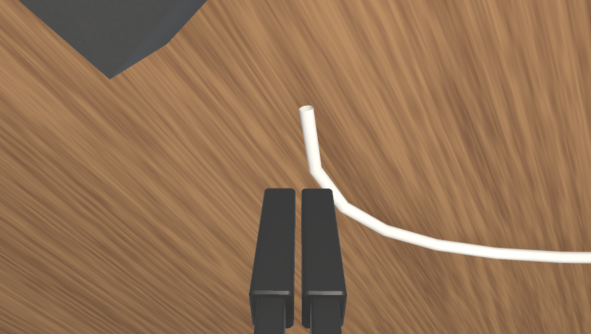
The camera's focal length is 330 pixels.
[request] what is distance between the spot at pixel (528, 164) and the spot at pixel (300, 149)
Report lengths in cm. Just the number.
[reply] 9.7
[request] How far is the spot at pixel (200, 246) located from the spot at pixel (412, 152)? Report lengths in cm. Just the number.
[reply] 11.6
[request] Which is nearest the camera out of the spot at pixel (534, 303) and the spot at pixel (316, 98)?
[reply] spot at pixel (316, 98)
[request] When you look at this photo, can you tell me which of the two, the spot at pixel (300, 149) or the spot at pixel (340, 236), is positioned farther away from the camera that took it?
[reply] spot at pixel (340, 236)
[request] How far back from the lens is the spot at pixel (528, 164)? Report lengths in cm. Just the number.
[reply] 14.1
[request] How far does the camera sit from the spot at pixel (412, 152)? Report lengths in cm. Just the number.
[reply] 13.9
[request] How far do you reckon the spot at pixel (316, 98) is from the spot at pixel (340, 236)? Report lengths in cm. Just the number.
[reply] 7.4
